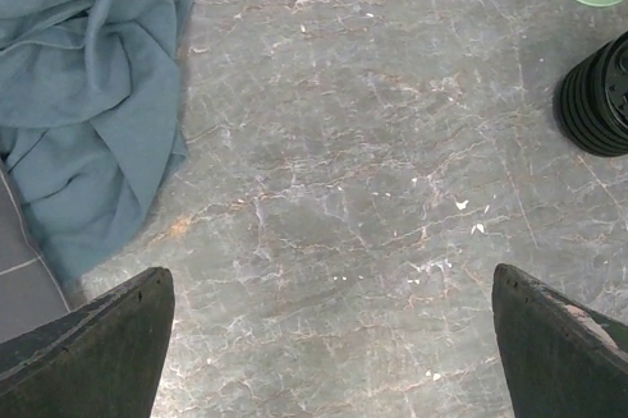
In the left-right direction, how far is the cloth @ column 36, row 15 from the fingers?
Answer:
18.6 centimetres left.
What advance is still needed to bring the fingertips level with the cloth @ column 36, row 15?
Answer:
23.4 centimetres.
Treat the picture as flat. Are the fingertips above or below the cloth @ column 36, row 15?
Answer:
Below.
